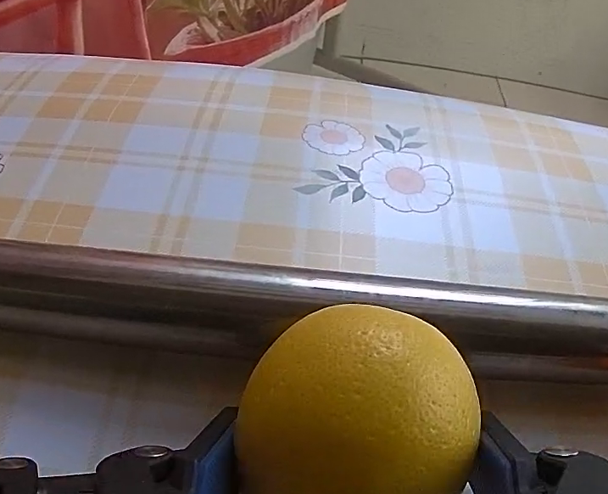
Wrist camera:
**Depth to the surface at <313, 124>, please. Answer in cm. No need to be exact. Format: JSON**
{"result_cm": 28}

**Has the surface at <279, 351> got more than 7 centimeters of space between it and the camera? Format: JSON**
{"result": true}

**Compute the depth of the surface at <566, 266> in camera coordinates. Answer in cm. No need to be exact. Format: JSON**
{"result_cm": 23}

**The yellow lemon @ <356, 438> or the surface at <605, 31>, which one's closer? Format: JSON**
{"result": "yellow lemon @ <356, 438>"}

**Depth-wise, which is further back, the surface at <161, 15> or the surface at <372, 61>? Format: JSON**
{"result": "surface at <372, 61>"}

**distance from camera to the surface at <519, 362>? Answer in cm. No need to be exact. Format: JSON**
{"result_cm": 18}

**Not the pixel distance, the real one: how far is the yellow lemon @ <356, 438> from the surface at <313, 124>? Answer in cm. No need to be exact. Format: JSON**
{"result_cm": 19}

